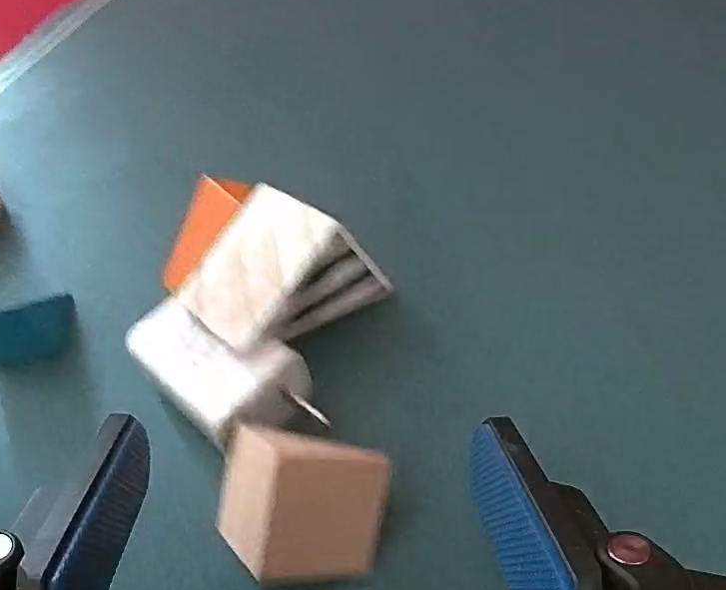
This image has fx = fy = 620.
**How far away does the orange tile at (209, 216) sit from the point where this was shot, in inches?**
About 7.3 in.

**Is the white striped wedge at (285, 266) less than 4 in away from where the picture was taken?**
No.

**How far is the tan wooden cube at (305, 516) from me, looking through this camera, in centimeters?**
The camera is 12.4 cm from the tan wooden cube at (305, 516).

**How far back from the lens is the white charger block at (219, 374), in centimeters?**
It's roughly 14.7 cm from the lens.

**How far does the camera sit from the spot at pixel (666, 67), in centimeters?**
Close to 24.6 cm.

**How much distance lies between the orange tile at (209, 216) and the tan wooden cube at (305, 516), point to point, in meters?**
Just about 0.100 m.

